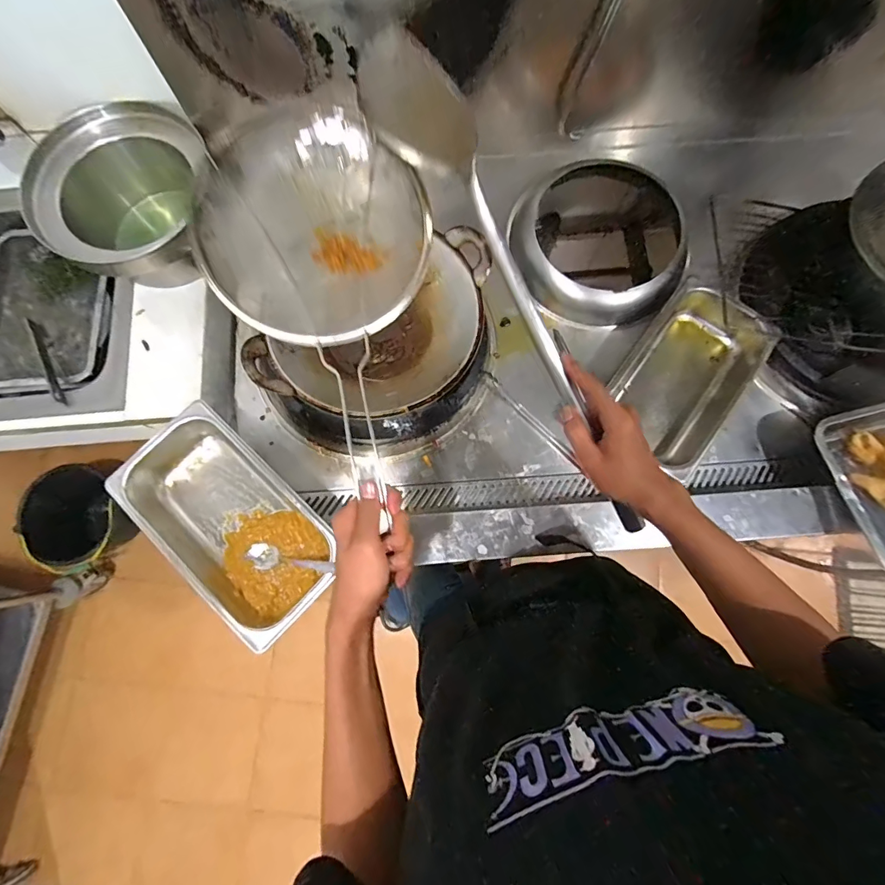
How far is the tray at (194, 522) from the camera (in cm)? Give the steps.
Edges: (145, 443), (309, 607)
Actual size: about 33.8 cm
Apparent size = sqrt((309 - 145)^2 + (607 - 443)^2) = 232 px
Focal length: about 430 px
Distance from the camera = focal length * actual size / apparent size = 430 * 33.8 / 232 = 62.6 cm
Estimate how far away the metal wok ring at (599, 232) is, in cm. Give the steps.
Edges: (508, 242), (686, 242)
Actual size: about 32.3 cm
Apparent size = 686 - 508 = 178 px
Distance from the camera = focal length * actual size / apparent size = 430 * 32.3 / 178 = 78.0 cm
